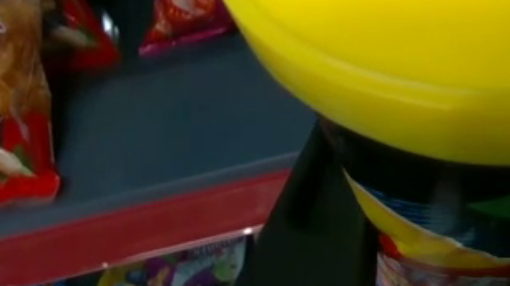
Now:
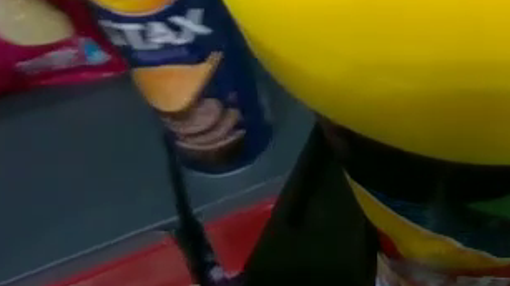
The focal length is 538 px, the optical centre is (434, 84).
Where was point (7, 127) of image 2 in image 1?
[236, 54]
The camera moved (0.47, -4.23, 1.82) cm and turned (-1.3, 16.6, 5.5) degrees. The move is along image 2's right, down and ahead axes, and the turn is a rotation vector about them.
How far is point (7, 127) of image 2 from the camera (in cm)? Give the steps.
In image 1: (236, 54)
Lens distortion: too large to triangulate
Depth by eye ≈ 36.6 cm
